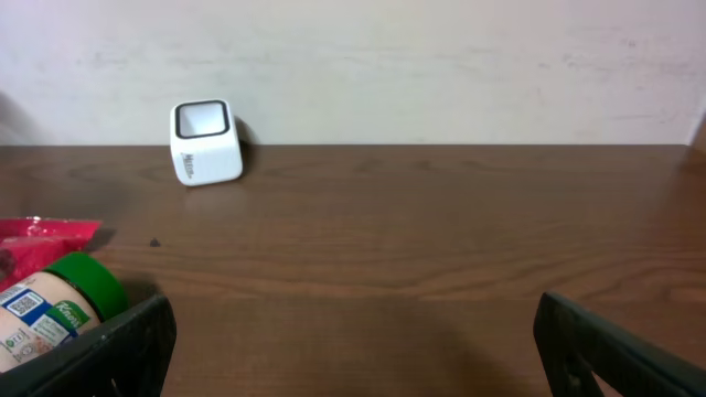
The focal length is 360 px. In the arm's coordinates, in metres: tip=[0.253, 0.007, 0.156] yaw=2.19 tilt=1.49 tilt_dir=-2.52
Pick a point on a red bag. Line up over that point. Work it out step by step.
Red bag: pixel (38, 238)
Going straight down, the gripper lands: below the image
Offset right in the image ≈ -0.305 m
Offset up in the image ≈ 0.208 m
Image right, in the arm's axes = (cos(yaw), sin(yaw)) = (cos(2.19), sin(2.19)) = (-0.580, 0.814)
Image up, in the arm's axes = (-sin(yaw), cos(yaw)) = (-0.814, -0.580)
Move = offset right × image right + offset up × image up = -0.305 × (-0.580, 0.814) + 0.208 × (-0.814, -0.580) = (0.008, -0.369) m
Goal = tip + move = (0.253, 0.007) + (0.008, -0.369) = (0.261, -0.362) m
Distance to move = √(0.008² + (-0.369)²) = 0.369 m
Lined up before the move (within 0.02 m)? 0.369 ≥ 0.02, so no
